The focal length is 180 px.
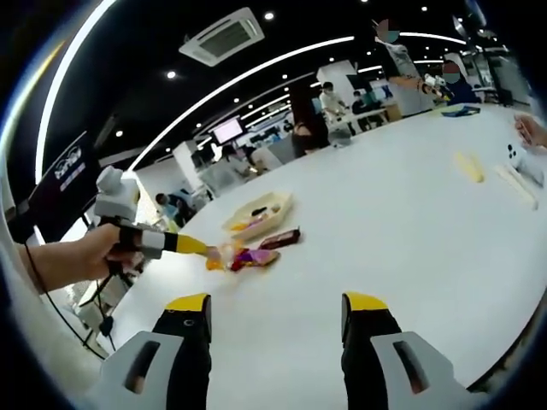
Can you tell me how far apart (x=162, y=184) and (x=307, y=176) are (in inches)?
208.91

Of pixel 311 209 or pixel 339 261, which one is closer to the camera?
pixel 339 261

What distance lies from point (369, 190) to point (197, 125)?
5711 millimetres

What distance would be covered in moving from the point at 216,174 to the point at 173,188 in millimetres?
3693

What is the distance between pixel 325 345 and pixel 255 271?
18.6cm

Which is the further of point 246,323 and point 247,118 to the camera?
point 247,118

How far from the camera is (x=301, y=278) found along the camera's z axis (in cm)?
23.5

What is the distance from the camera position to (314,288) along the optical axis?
0.685ft

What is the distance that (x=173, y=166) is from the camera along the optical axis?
4941 mm

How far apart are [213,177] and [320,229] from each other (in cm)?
190.5

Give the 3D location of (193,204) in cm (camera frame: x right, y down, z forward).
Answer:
(-131.6, -11.2, 265.7)

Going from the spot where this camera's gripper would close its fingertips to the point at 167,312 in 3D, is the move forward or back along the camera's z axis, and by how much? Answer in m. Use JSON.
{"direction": "back", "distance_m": 0.053}

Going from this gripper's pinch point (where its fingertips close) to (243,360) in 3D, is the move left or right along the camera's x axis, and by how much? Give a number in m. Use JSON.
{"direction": "left", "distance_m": 0.049}

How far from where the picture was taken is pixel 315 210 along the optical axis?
1.280ft

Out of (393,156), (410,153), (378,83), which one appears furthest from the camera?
(378,83)

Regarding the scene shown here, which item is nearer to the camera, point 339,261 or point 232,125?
point 339,261

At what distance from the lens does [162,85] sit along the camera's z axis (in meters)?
2.166

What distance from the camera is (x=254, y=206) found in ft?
1.858

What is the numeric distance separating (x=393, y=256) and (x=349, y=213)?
14.3 centimetres

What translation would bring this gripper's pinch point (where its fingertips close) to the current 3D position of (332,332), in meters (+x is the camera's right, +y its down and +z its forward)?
(0.043, 0.064, 0.016)

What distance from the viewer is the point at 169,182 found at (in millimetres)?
4736

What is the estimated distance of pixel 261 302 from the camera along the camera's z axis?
22.5 centimetres

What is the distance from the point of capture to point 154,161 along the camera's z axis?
15.225 feet

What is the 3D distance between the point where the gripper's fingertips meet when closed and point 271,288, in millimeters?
129

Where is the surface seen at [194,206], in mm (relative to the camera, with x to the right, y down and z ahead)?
(-1302, -85, 2661)

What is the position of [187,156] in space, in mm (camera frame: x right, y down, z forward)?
(-2715, -1676, 4866)

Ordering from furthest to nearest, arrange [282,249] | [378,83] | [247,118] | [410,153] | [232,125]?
[247,118]
[378,83]
[232,125]
[410,153]
[282,249]
